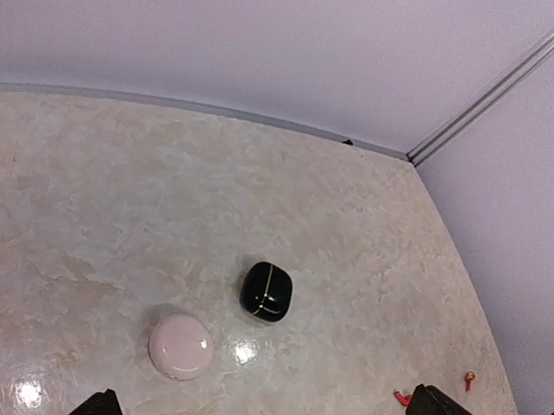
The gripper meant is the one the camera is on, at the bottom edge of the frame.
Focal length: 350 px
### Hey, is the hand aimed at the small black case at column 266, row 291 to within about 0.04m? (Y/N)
N.

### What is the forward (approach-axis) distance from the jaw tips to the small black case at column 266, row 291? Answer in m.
Something like 0.191m.

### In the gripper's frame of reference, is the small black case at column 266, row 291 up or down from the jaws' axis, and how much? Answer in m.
Move the gripper 0.087m down.

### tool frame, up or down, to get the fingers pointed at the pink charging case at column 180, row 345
It's down in the gripper's frame.

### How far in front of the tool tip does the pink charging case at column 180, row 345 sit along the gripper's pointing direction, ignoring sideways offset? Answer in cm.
Around 12.3cm forward.

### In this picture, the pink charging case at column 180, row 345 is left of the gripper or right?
For the pink charging case at column 180, row 345, it's left.

